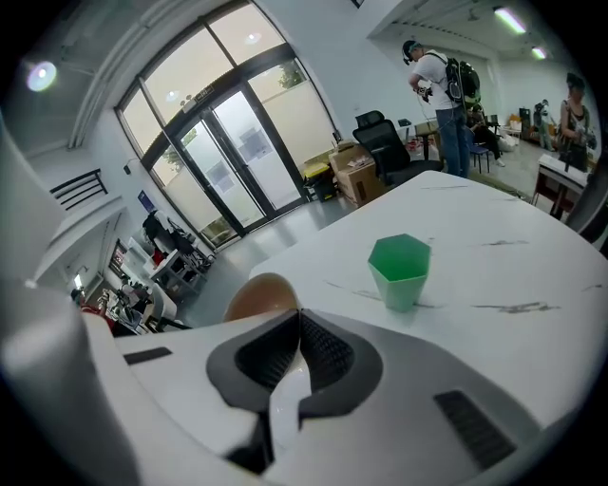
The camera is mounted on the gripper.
At which pixel can you see any cup, and how far away, in meters?
Answer:
[399, 271], 0.16 m
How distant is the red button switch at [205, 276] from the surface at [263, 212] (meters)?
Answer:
I can't answer that: there isn't a red button switch in the photo.
